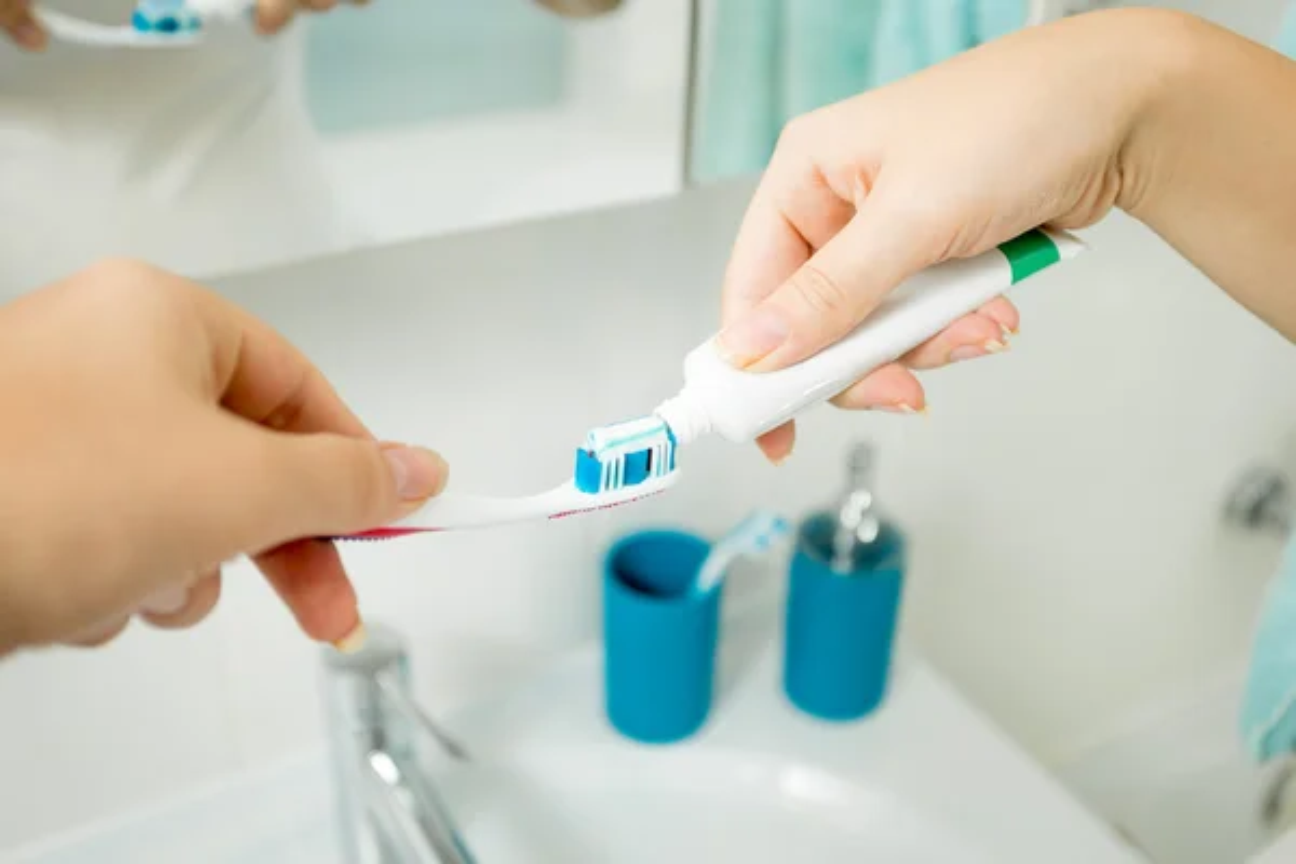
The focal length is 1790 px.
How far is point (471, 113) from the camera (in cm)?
81.1
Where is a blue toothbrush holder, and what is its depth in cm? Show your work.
Pixel: (657, 636)
Edges: (657, 532), (659, 741)
Size in the image = √((659 - 657)² + (741 - 532)²) = 209 px
Physical size ≈ 11.7 cm
Distance = focal length · physical size / size in the image = 1790 · 11.7 / 209 = 100.2 cm
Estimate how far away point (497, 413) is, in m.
0.957
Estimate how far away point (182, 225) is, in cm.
76.6
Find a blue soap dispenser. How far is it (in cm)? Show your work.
Pixel: (843, 601)
Edges: (830, 720), (862, 443)
Size in the image = √((862 - 830)² + (720 - 443)²) = 279 px
Physical size ≈ 15.8 cm
Distance = focal length · physical size / size in the image = 1790 · 15.8 / 279 = 101.4 cm
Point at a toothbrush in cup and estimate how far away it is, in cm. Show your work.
Pixel: (741, 547)
Edges: (694, 586), (780, 517)
Size in the image = √((780 - 694)² + (586 - 517)²) = 110 px
Physical size ≈ 6.0 cm
Distance = focal length · physical size / size in the image = 1790 · 6.0 / 110 = 97.6 cm
